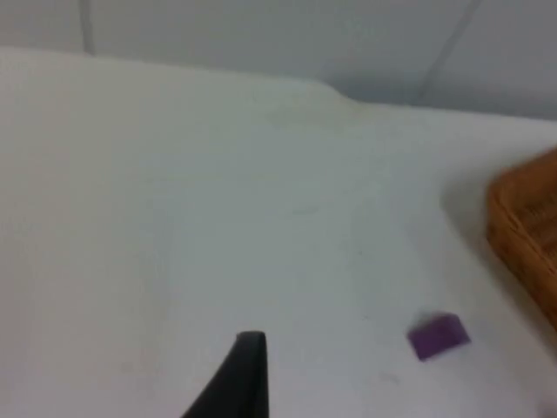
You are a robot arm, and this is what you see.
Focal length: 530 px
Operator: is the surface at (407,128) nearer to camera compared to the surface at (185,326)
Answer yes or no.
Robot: No
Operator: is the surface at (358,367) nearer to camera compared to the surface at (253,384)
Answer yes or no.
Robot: No
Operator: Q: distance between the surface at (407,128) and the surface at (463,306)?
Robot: Around 224 millimetres
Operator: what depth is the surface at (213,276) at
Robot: Around 478 millimetres
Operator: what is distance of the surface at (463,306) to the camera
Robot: Around 520 millimetres
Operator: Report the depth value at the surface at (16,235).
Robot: Around 460 millimetres
